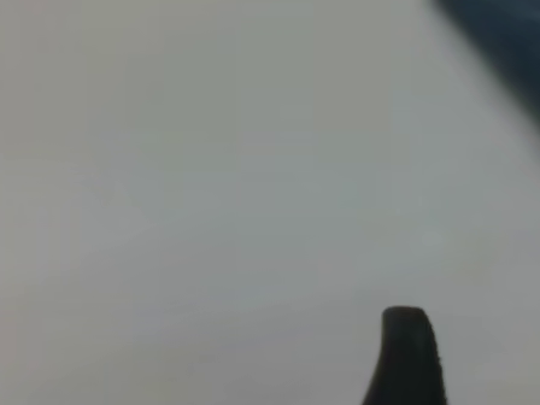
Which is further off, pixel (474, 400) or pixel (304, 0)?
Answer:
pixel (304, 0)
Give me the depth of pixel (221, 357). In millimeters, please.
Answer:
447
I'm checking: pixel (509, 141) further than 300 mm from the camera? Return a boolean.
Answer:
true
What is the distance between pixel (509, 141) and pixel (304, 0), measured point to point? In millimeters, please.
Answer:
213
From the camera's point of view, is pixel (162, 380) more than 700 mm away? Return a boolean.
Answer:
false
